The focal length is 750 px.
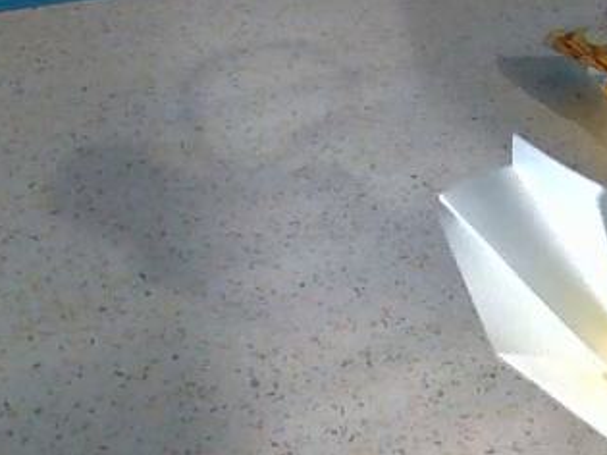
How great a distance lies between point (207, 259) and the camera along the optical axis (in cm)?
39.7

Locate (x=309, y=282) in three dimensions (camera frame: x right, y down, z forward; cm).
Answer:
(0.4, 2.8, 38.9)

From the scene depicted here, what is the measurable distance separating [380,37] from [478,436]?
0.332m

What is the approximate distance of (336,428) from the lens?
0.331 meters

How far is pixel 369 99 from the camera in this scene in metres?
0.507

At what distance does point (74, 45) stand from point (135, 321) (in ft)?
0.799

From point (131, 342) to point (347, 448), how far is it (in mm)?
112

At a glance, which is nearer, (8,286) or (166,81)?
(8,286)

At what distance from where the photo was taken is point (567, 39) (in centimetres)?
50.4

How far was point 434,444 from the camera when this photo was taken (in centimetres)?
32.7

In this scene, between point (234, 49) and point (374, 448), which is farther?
point (234, 49)

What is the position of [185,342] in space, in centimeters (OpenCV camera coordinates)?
(-5.5, 5.4, 35.9)

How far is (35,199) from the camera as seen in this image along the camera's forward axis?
0.420 meters

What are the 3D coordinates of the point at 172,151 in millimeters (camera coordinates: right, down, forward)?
(-76, -45, 455)

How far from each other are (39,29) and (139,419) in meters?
0.320

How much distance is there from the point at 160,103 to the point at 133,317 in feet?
0.560

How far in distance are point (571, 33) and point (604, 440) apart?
0.295m

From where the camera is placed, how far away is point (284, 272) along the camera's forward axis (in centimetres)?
39.3

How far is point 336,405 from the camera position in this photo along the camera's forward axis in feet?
1.111

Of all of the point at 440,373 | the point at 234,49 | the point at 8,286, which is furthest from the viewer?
the point at 234,49

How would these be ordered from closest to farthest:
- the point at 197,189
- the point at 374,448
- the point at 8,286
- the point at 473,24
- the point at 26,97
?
1. the point at 374,448
2. the point at 8,286
3. the point at 197,189
4. the point at 26,97
5. the point at 473,24

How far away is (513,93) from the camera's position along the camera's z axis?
0.523m

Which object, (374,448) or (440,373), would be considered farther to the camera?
(440,373)
